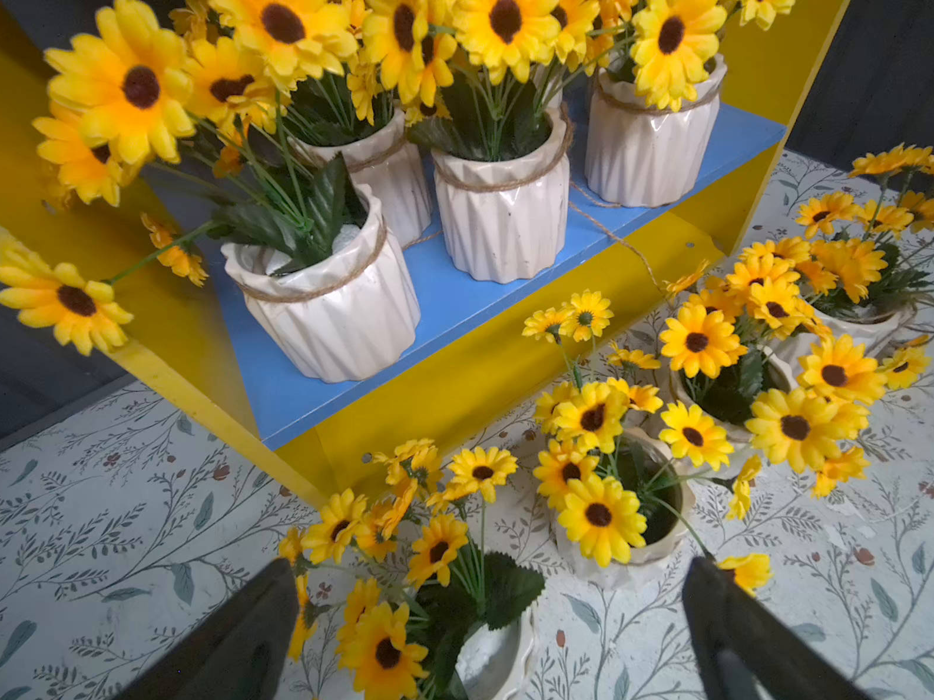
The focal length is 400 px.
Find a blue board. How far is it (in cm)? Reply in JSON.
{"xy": [293, 400], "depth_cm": 24.2}
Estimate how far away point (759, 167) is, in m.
0.396
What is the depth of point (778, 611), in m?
0.273
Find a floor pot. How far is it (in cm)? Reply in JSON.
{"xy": [336, 312], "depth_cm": 20.2}
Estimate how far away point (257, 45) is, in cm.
10.7
